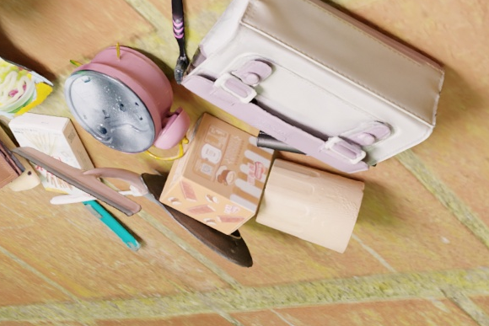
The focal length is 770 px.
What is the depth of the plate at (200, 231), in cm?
97.3
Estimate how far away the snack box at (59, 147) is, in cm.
106.9
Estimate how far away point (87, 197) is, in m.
1.12
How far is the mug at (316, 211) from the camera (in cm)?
90.5
